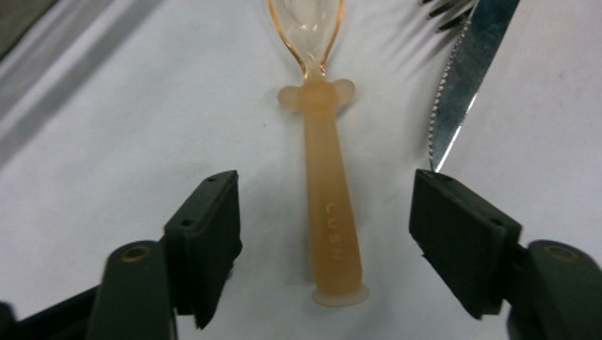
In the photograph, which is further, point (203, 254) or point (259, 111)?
point (259, 111)

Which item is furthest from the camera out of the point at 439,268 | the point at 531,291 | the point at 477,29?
the point at 477,29

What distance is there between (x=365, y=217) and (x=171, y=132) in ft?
0.268

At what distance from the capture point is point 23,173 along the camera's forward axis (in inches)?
4.57

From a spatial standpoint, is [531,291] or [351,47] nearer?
[531,291]

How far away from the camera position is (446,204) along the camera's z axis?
78mm

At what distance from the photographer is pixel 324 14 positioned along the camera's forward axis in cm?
11.6

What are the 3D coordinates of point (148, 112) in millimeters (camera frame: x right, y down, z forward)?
(-57, -22, 116)

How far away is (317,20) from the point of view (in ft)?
0.380

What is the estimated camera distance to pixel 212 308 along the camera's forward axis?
6.9cm

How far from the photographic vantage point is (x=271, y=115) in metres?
0.117

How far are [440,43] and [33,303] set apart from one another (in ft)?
0.615

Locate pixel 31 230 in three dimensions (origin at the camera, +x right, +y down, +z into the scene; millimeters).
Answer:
(-103, 23, 117)

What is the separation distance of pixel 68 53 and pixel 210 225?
0.322 feet

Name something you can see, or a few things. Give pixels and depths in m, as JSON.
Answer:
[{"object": "translucent orange plastic spoon", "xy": [330, 234], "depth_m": 0.106}]

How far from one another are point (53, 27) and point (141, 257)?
0.106 meters

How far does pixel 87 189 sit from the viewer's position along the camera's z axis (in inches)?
4.61

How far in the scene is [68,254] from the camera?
11.8 centimetres
